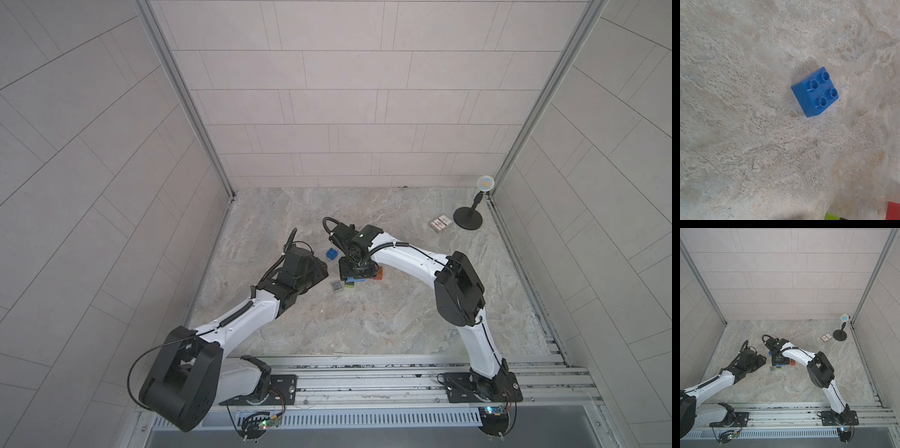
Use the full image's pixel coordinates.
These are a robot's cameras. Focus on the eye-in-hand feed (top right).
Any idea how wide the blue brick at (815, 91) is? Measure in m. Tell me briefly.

I'd say 0.04m.

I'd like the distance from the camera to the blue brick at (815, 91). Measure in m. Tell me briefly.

About 0.19m.

